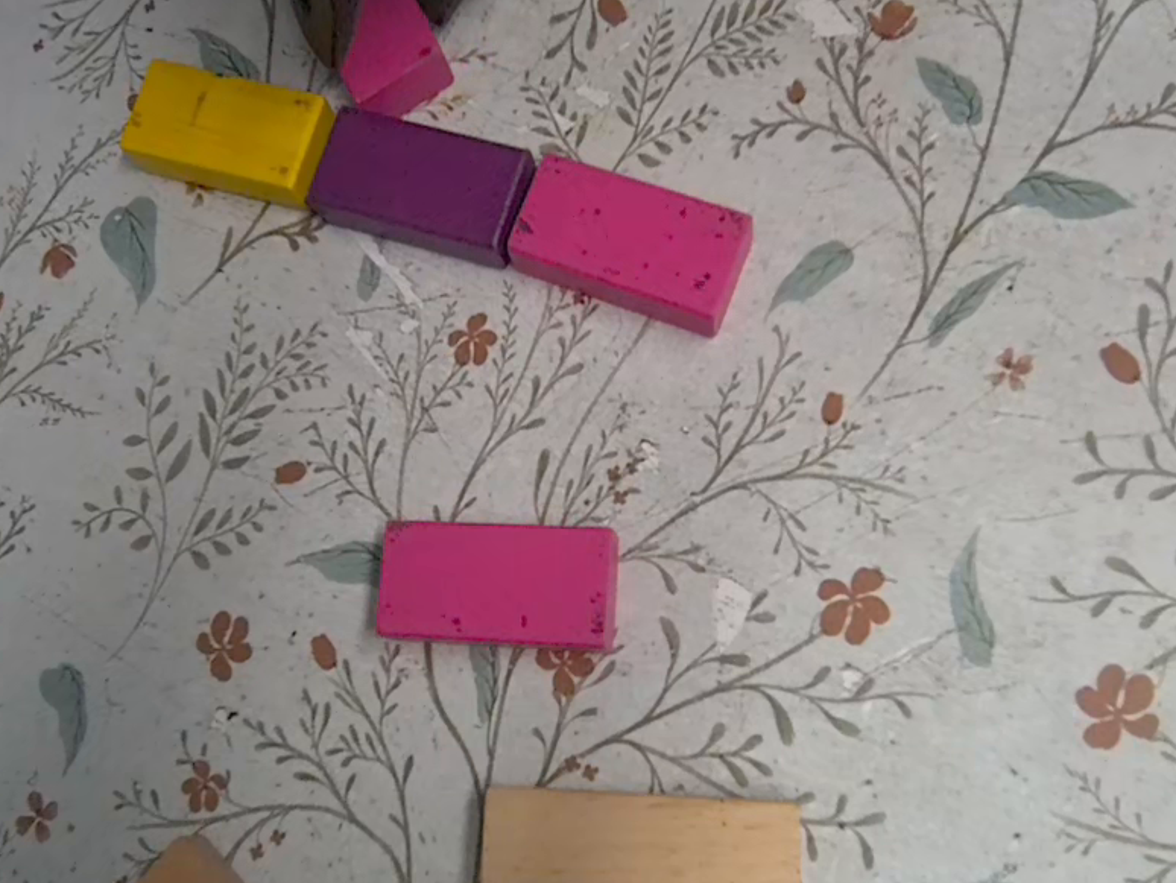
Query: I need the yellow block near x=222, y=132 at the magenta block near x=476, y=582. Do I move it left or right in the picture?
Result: right
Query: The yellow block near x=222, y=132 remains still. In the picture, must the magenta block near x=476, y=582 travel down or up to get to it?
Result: up
